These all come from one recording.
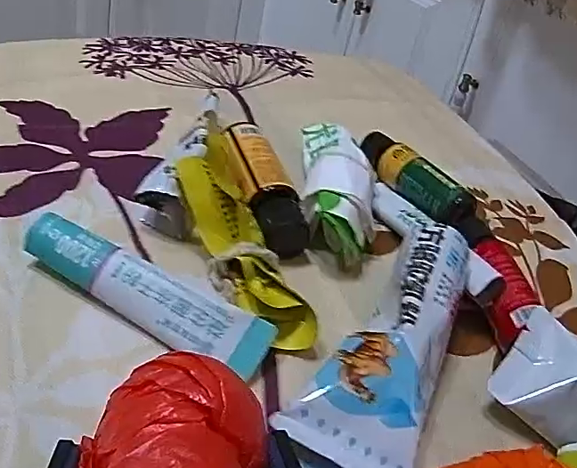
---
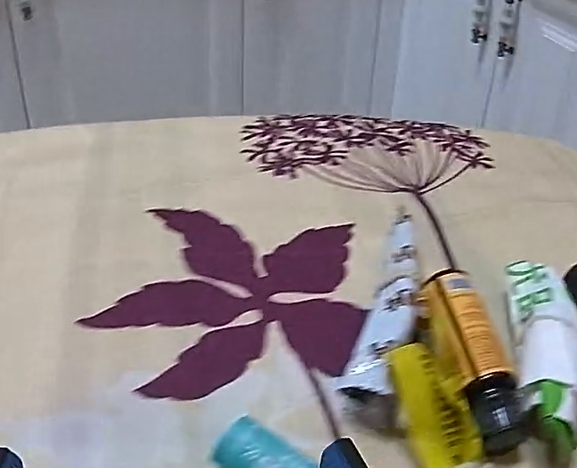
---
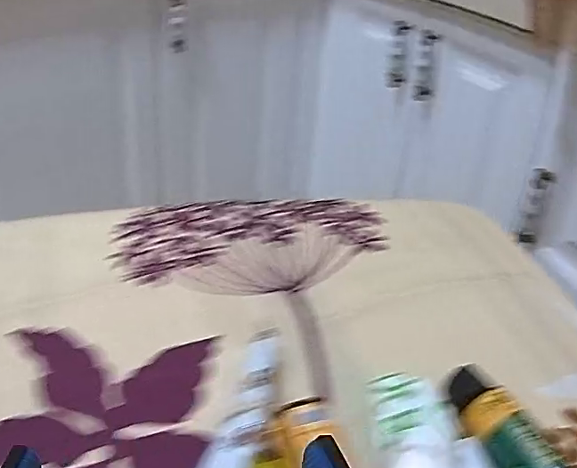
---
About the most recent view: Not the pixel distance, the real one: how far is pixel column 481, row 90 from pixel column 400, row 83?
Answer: 0.177 m.
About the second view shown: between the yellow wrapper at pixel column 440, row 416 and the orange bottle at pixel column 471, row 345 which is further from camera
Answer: The orange bottle.
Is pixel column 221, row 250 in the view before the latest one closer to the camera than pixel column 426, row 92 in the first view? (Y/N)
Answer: Y.
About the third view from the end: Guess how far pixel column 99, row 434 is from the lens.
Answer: 0.098 m.
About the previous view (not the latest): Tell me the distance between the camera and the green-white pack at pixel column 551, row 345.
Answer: 0.179 m.
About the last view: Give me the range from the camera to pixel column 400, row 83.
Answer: 0.901 m.
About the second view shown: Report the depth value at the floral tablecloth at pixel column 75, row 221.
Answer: 0.252 m.
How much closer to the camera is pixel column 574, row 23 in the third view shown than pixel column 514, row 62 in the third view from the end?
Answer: 0.150 m.
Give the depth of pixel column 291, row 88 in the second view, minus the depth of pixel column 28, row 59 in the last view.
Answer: 0.270 m.
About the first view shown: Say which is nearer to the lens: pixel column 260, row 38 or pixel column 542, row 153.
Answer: Pixel column 542, row 153.
